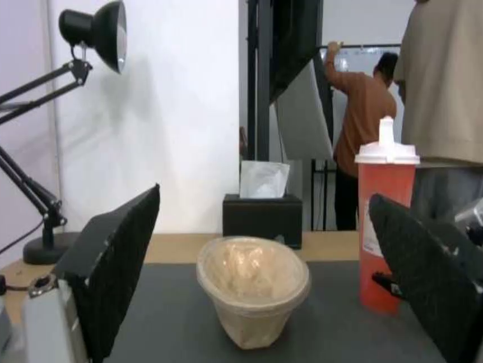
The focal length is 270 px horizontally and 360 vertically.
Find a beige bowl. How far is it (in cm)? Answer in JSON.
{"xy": [255, 279], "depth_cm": 43.7}
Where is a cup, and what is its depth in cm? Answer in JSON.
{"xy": [388, 163], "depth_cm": 36.9}
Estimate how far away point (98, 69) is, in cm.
79.4
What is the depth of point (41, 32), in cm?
76.1
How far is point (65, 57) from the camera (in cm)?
78.8
